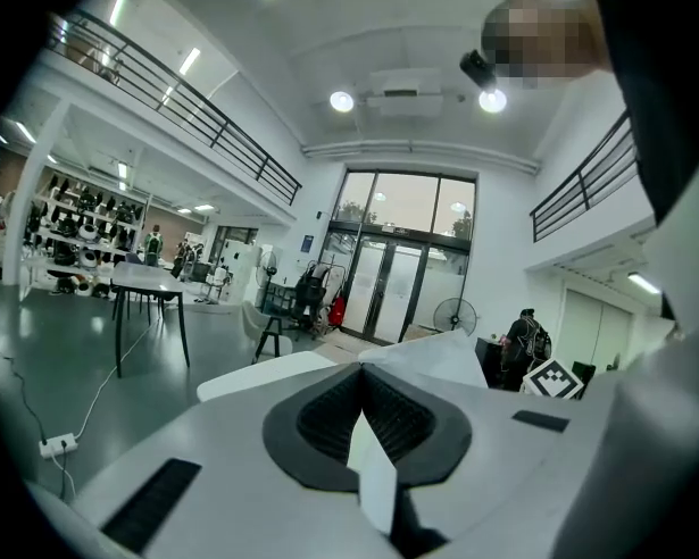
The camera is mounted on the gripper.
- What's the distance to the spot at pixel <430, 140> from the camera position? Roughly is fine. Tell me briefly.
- The spot at pixel <430, 140> appears at a camera distance of 123 inches.
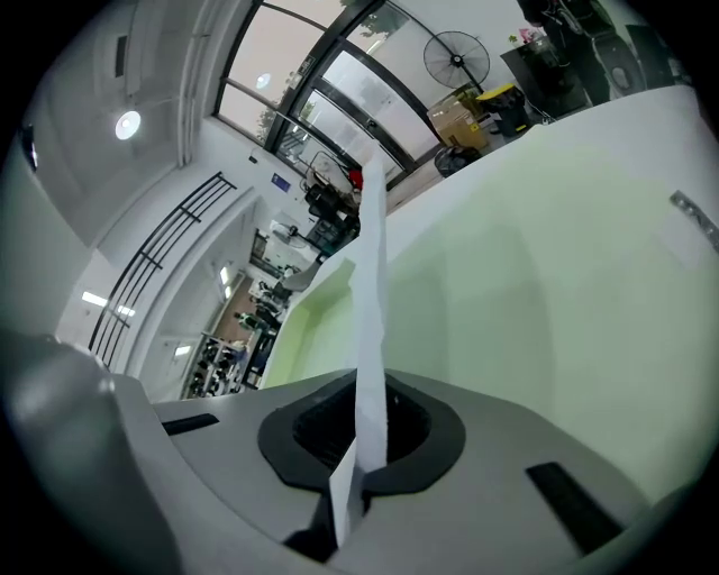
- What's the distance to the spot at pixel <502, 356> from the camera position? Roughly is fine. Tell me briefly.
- The spot at pixel <502, 356> appears at a camera distance of 4 inches.
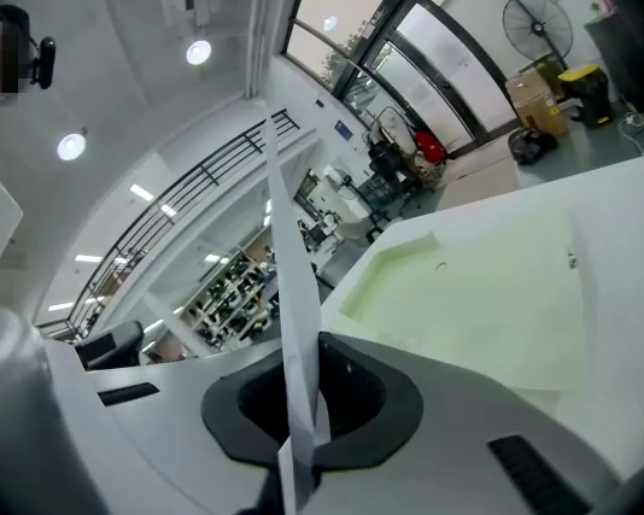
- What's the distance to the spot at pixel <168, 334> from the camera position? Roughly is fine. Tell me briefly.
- The spot at pixel <168, 334> appears at a camera distance of 189 inches.
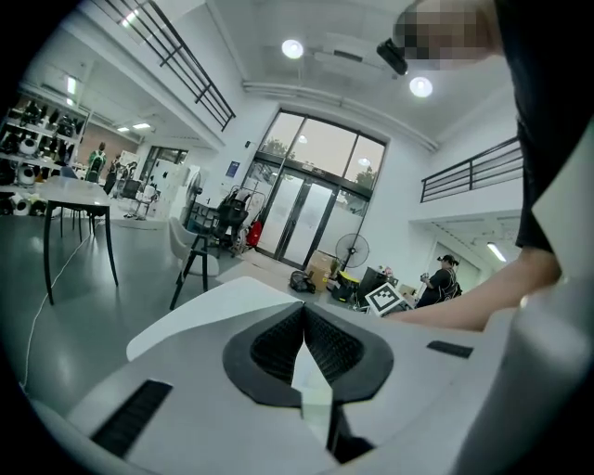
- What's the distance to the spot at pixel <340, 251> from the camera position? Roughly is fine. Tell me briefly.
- The spot at pixel <340, 251> appears at a camera distance of 125 inches.
